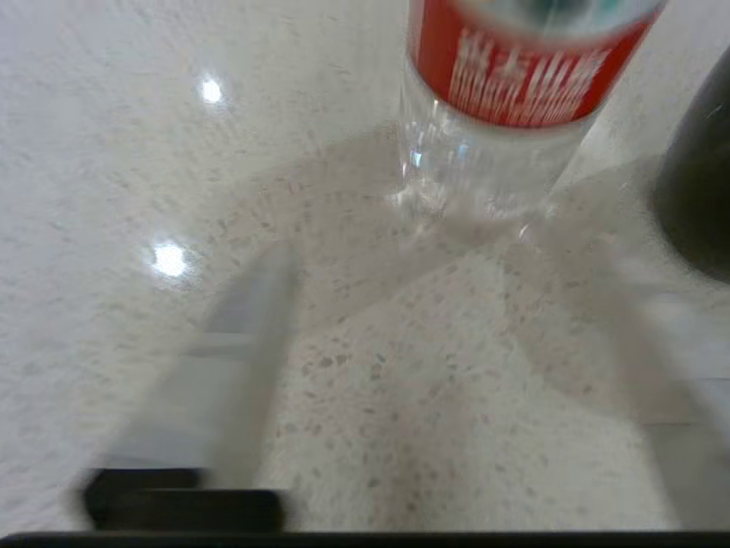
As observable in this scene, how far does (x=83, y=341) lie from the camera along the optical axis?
0.588 ft

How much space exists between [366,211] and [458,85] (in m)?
0.083

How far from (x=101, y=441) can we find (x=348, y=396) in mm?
82

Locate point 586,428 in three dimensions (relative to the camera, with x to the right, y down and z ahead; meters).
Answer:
(0.078, 0.055, 0.168)

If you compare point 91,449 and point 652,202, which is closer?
point 91,449

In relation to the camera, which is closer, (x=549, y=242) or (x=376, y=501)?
(x=376, y=501)

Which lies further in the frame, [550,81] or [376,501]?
[376,501]

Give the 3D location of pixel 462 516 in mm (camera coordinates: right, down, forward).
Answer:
(32, 79, 158)

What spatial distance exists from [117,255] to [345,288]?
0.285 feet

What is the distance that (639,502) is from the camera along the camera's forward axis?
0.520ft

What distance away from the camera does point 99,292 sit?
187mm

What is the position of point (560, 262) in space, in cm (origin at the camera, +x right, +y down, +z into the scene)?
(7.8, -0.4, 19.3)

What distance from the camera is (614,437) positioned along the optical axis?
0.547 feet

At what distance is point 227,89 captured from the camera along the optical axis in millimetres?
225

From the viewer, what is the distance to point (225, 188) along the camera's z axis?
0.671 feet

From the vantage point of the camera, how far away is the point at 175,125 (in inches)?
8.53

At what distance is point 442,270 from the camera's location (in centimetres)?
19.1

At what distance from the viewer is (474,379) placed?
0.175 m

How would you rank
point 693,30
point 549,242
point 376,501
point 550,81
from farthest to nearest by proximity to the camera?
point 693,30, point 549,242, point 376,501, point 550,81

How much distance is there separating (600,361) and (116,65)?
0.240 metres

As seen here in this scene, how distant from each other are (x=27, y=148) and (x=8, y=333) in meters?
0.079

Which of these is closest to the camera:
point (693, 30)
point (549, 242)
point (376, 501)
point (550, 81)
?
point (550, 81)

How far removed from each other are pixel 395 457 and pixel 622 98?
19.0 centimetres
